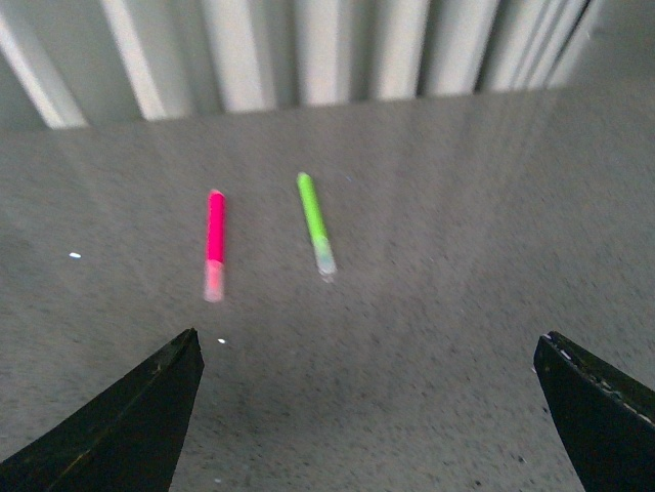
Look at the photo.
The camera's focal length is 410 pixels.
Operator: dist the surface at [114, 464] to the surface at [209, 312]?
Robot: 29.1 cm
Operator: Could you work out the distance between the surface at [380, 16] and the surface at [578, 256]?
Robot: 37.6 cm
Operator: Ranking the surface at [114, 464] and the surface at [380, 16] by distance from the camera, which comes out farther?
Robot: the surface at [380, 16]
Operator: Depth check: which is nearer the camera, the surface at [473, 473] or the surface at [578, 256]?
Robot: the surface at [473, 473]
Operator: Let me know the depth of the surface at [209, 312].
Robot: 35.0 cm
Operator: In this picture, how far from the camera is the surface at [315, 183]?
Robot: 46.2 cm
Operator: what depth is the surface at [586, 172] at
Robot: 47.3 cm
